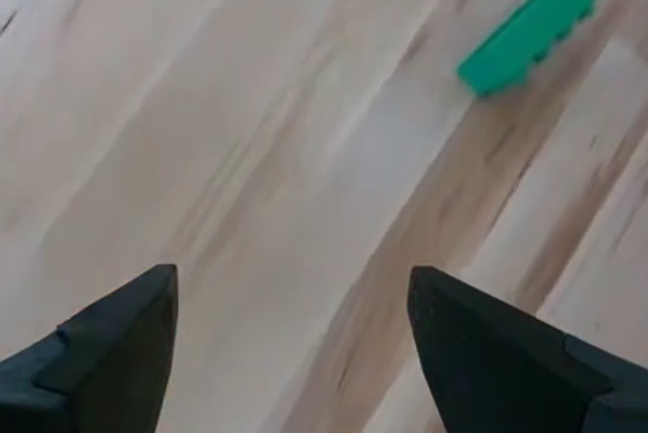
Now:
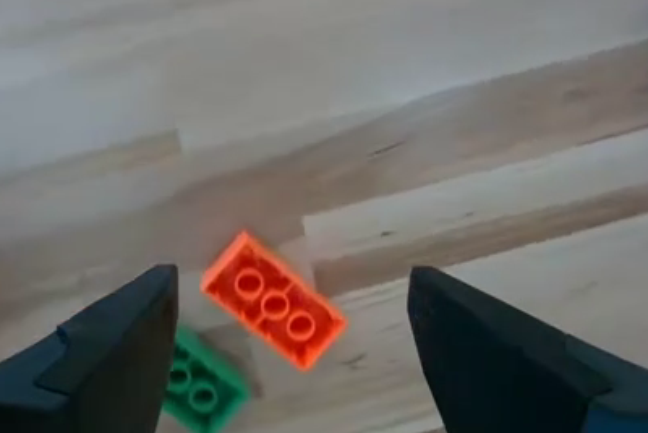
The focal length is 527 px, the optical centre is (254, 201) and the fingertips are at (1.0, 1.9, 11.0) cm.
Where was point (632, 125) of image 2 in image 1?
[509, 187]
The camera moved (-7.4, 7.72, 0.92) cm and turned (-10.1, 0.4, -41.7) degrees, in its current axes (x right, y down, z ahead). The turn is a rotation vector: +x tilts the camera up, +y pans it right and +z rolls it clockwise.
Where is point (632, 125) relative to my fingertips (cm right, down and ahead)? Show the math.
Match in image 1: (509, 187)
Lens distortion: small
With the camera's turn undone = (509, 187) rotated by (10.1, -0.4, 41.7) degrees = (480, 273)
Parallax in x = 480 − 632 = -152 px
Pixels from centre = 480 − 254 = 226 px
Depth = (focal length × move right − pixels from centre × move ahead) / parallax = (527 × (-7.4) − 226 × 0.92) / (-152) = (-3899.8 − 207.92) / (-152) = -4107.72 / (-152) = 27.0 cm
Right of the camera ≈ 19.6 cm
Down from the camera ≈ -3.9 cm
From the fingertips = (right, down, depth) − fingertips = (19.6, -3.9, 27.0) − (1.0, 1.9, 11.0) = (18.6, -5.8, 16.0) cm
Between the fingers? no
